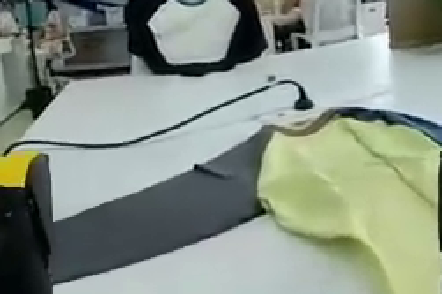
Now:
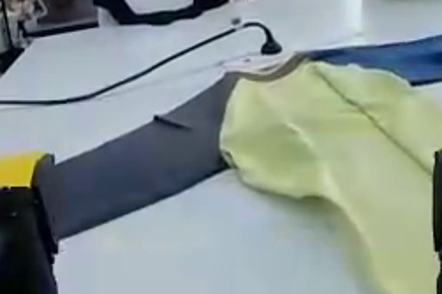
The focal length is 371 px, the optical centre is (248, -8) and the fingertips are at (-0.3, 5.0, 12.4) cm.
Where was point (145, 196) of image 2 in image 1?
[185, 236]
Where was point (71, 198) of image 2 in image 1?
[115, 235]
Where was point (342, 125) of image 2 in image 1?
[370, 177]
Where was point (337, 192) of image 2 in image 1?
[364, 233]
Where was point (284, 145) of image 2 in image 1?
[316, 192]
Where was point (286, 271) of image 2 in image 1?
out of view
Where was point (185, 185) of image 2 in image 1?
[224, 228]
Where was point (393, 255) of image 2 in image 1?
[414, 288]
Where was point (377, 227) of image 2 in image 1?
[401, 265]
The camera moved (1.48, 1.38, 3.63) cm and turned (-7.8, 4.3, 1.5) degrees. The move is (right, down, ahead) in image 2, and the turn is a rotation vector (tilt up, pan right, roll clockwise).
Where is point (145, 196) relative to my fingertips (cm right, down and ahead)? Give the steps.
Match in image 1: (185, 236)
Lens distortion: too large to triangulate
Estimated depth ≈ 27.4 cm
Right of the camera ≈ -8.9 cm
Down from the camera ≈ 17.5 cm
Offset = (right, down, depth) − fingertips = (-8.9, 17.5, 27.4) − (-0.3, 5.0, 12.4) = (-8.6, 12.5, 15.0) cm
Between the fingers? no
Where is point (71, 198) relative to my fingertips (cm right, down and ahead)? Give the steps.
Match in image 1: (115, 235)
Lens distortion: too large to triangulate
Estimated depth ≈ 26.9 cm
Right of the camera ≈ -16.0 cm
Down from the camera ≈ 18.6 cm
Offset = (right, down, depth) − fingertips = (-16.0, 18.6, 26.9) − (-0.3, 5.0, 12.4) = (-15.7, 13.6, 14.5) cm
Between the fingers? no
